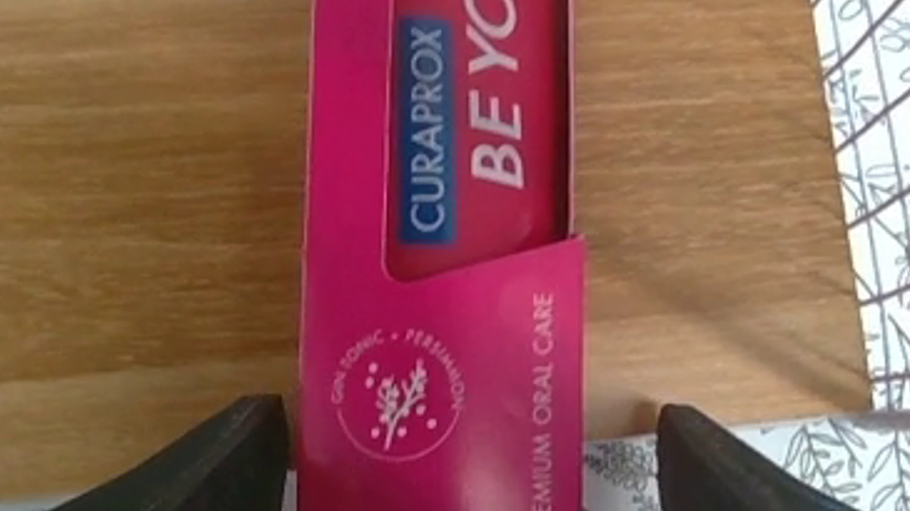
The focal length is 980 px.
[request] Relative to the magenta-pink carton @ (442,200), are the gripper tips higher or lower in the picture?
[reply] lower
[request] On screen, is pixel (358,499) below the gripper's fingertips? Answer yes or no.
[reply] yes
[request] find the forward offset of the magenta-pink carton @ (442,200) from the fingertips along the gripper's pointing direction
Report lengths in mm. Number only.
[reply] 15
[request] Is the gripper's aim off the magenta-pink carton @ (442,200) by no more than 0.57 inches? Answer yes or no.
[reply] no
